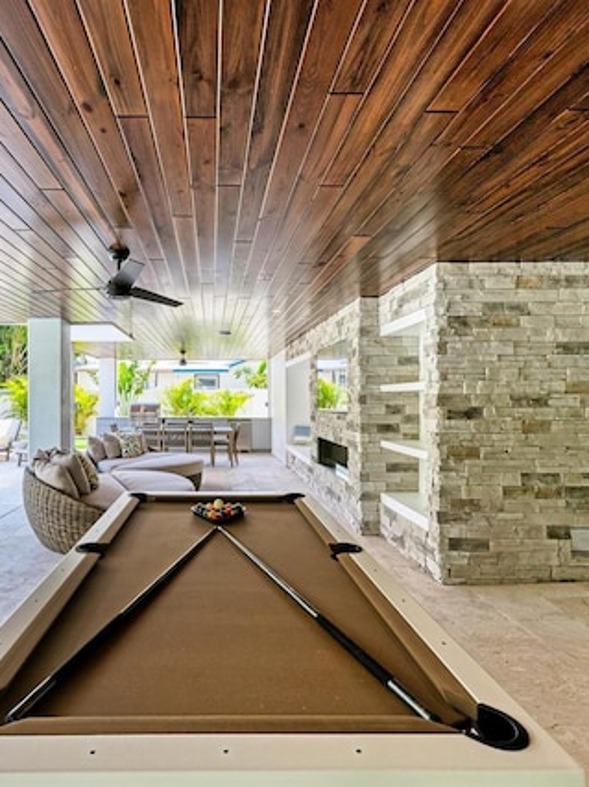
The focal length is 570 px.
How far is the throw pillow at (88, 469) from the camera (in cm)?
510.4
